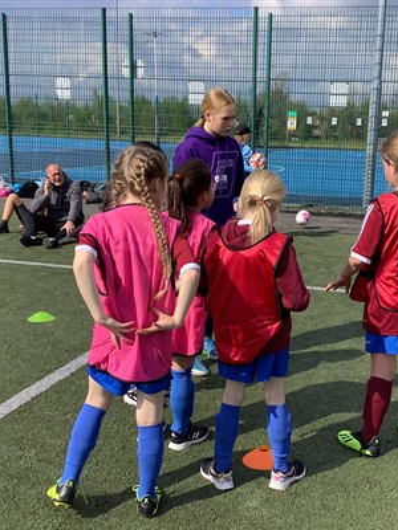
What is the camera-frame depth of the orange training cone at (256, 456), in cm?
327.5
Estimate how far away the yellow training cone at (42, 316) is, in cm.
539.6
